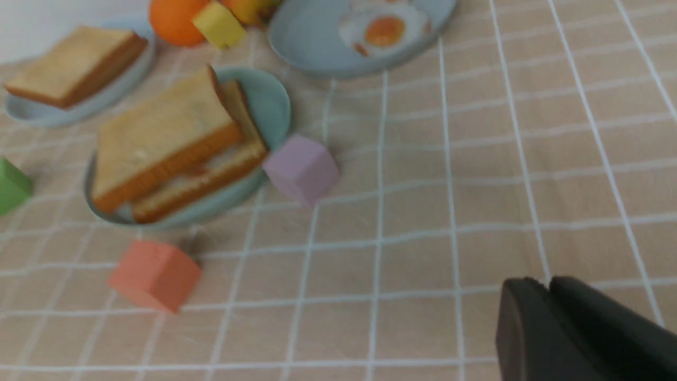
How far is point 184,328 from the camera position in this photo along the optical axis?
32.5 centimetres

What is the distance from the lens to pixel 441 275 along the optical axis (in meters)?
0.298

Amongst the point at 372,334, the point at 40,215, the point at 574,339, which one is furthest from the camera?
the point at 40,215

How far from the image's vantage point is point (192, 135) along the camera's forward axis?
38.1 cm

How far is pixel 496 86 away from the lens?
39.8 cm

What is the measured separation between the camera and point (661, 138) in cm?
32.2

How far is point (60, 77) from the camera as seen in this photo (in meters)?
0.532

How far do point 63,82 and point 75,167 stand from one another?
10.8 cm

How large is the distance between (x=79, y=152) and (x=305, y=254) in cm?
30.6

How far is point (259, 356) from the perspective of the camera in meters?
0.298

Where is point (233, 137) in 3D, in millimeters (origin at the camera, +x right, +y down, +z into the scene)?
(-86, -46, 386)

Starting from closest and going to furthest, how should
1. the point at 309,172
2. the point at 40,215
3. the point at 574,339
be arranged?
the point at 574,339, the point at 309,172, the point at 40,215

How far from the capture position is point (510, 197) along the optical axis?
0.323 m

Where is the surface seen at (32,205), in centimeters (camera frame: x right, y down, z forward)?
(-29.7, 1.0, 46.4)

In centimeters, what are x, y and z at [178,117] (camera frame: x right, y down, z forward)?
(-13.5, -6.5, 40.2)

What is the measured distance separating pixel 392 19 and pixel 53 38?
486 millimetres

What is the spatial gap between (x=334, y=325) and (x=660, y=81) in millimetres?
297

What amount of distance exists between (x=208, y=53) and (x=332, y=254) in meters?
0.336

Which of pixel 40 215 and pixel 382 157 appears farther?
pixel 40 215

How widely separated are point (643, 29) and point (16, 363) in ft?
1.804

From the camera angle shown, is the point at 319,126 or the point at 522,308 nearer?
the point at 522,308

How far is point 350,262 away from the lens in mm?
323

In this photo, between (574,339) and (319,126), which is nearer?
(574,339)
